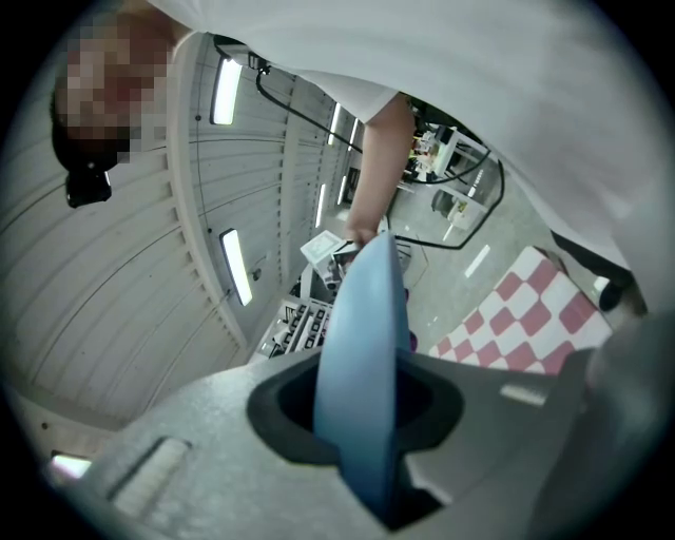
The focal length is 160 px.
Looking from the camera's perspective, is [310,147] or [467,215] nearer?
[467,215]

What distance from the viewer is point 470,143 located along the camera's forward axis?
959 millimetres

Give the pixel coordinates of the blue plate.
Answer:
[362,327]

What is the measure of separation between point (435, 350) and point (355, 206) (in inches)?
27.62

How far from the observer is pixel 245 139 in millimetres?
1445

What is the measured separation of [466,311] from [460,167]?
7.178 feet

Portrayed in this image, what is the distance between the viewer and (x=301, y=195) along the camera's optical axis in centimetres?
332.9

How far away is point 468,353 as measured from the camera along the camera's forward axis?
433 millimetres

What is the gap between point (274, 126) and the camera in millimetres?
1750

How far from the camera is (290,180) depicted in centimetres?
271.3

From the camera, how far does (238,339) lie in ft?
8.134

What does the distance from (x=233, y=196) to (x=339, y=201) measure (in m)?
3.855

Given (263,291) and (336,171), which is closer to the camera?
(263,291)

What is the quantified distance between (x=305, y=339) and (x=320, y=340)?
0.972ft

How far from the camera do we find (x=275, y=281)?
11.829 ft

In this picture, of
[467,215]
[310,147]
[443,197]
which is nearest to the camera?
[467,215]

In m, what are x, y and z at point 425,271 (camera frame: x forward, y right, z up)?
(2.508, 1.340, -0.061)

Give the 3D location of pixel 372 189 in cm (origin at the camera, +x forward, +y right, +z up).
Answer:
(27.7, 5.1, 14.7)
